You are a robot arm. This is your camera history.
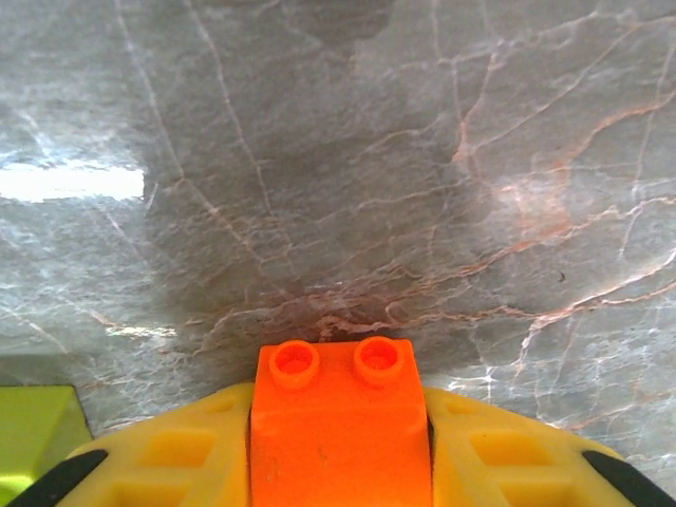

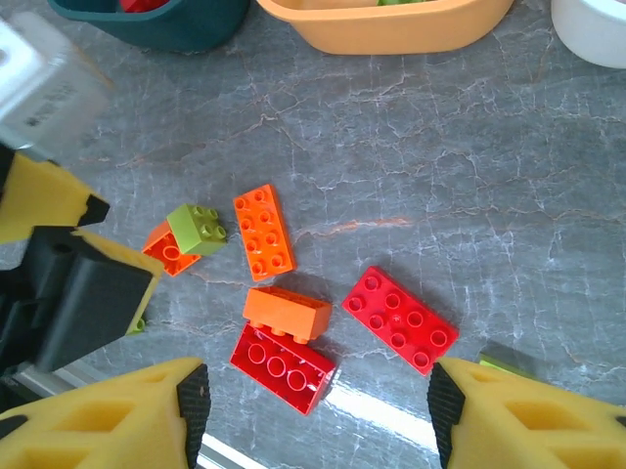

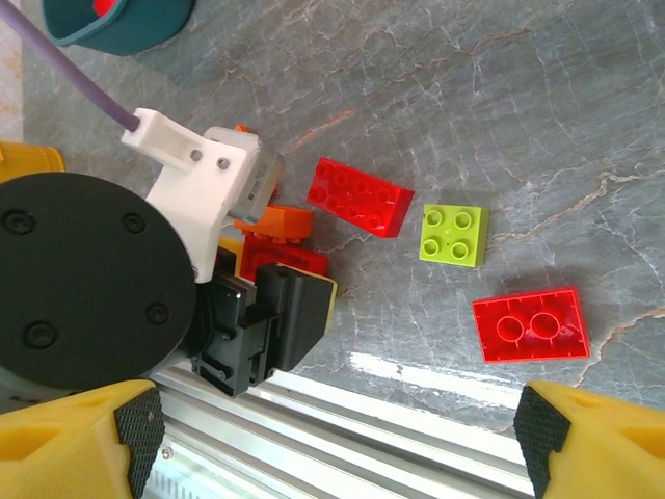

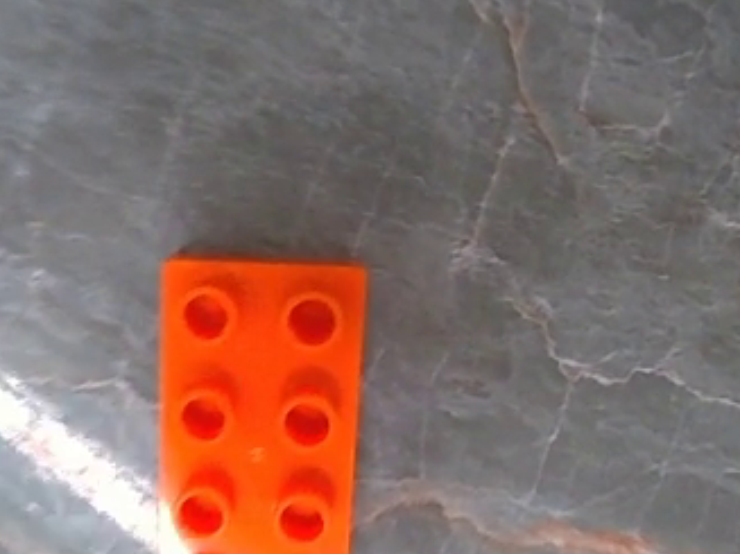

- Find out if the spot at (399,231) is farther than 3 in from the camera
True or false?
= True.
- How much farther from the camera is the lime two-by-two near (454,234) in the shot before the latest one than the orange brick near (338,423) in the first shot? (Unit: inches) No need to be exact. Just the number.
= 6
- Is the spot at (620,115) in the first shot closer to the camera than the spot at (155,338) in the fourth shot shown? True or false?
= True.
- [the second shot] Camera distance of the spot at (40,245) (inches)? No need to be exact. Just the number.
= 6
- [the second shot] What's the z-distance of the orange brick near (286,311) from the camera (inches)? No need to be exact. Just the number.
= 9
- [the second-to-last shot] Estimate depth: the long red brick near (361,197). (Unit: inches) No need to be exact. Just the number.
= 10
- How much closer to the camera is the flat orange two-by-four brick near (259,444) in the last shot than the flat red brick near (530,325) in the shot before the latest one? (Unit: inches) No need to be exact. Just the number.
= 2
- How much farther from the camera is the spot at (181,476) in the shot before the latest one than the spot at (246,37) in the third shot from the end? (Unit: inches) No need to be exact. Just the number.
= 4
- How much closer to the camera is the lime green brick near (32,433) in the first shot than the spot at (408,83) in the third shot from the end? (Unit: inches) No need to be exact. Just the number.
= 7
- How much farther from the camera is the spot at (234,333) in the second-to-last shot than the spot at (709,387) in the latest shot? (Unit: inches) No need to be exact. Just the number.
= 2
